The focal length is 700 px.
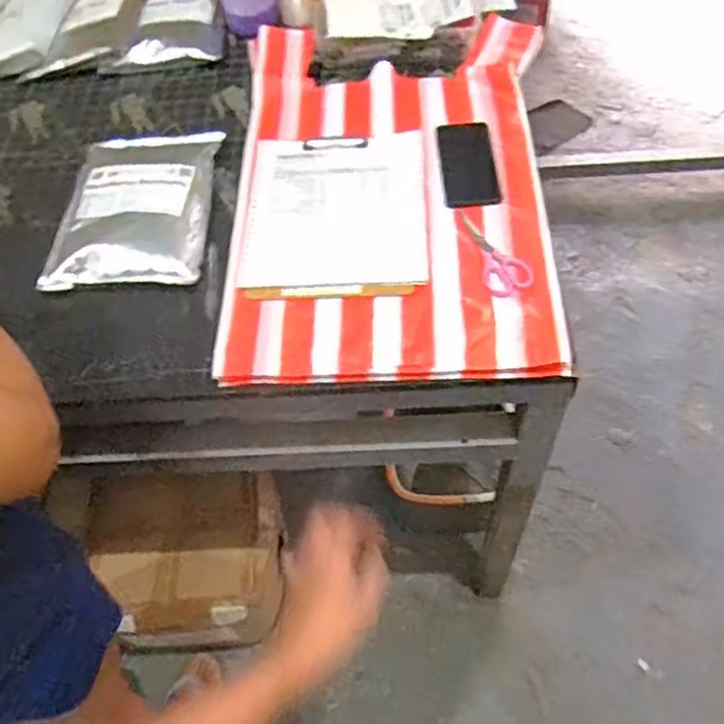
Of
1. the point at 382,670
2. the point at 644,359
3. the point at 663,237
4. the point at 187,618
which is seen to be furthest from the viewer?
the point at 663,237

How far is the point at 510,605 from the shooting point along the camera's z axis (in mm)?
1469

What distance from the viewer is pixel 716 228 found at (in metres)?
2.003

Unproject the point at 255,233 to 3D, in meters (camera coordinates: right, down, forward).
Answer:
(-0.143, -0.173, 0.937)

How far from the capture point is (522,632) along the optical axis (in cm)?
144.2

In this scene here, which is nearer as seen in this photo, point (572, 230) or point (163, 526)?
point (163, 526)

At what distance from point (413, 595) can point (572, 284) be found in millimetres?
960

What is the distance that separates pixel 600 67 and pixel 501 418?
2006 millimetres

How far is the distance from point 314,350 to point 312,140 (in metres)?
0.377

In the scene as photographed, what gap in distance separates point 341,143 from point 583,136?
1.579 metres

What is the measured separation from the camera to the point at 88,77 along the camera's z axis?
1157 mm

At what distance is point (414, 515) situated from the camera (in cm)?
151.4

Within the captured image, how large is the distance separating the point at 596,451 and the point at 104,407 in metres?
1.312

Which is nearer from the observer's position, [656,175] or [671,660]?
[671,660]

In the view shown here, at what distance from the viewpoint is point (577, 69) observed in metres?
2.460

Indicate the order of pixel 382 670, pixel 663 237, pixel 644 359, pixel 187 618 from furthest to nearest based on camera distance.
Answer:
pixel 663 237 → pixel 644 359 → pixel 382 670 → pixel 187 618

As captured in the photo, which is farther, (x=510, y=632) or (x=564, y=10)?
(x=564, y=10)

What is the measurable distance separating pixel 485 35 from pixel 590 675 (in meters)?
1.202

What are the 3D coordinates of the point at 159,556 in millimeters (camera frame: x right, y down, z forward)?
(-384, 369, 1319)

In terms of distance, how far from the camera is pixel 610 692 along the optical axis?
1.356 m

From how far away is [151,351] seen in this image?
84.7cm

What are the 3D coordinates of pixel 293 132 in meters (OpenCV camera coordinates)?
(-0.104, -0.348, 1.056)

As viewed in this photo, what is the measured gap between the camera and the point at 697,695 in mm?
1331
